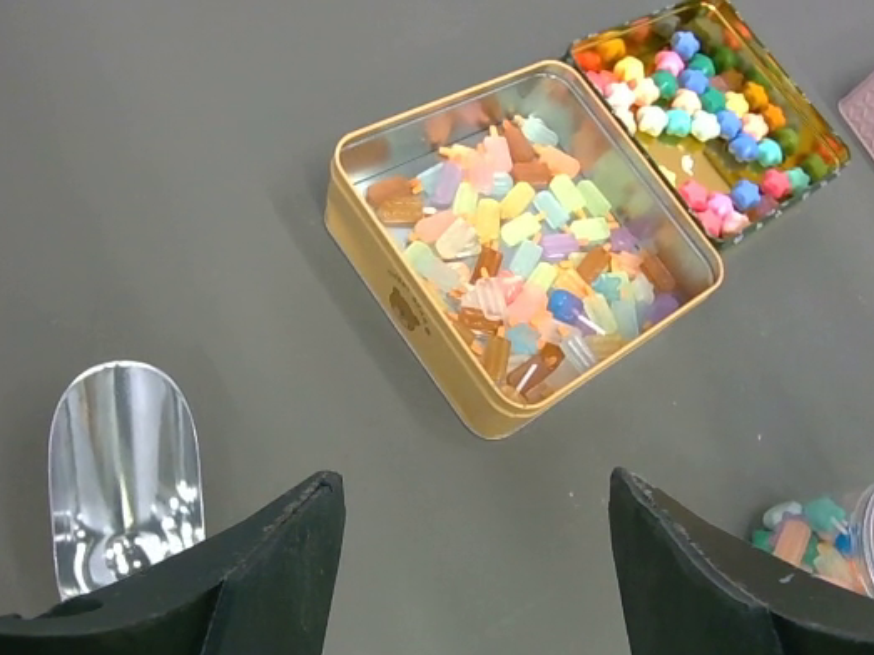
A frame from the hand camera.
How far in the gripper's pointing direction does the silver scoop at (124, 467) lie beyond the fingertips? I'd say 0.075 m.
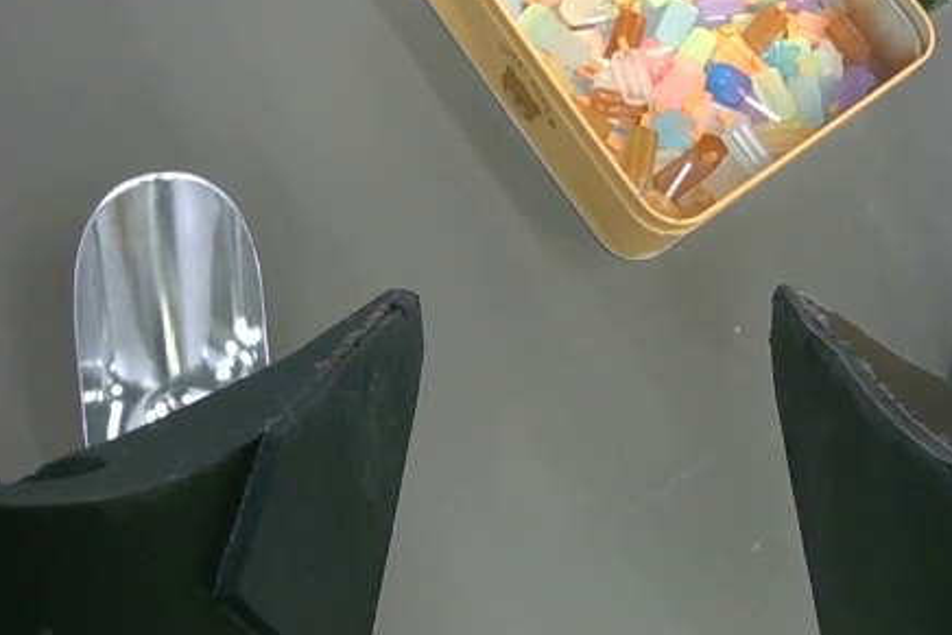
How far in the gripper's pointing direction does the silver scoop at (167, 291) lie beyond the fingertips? I'd say 0.077 m.
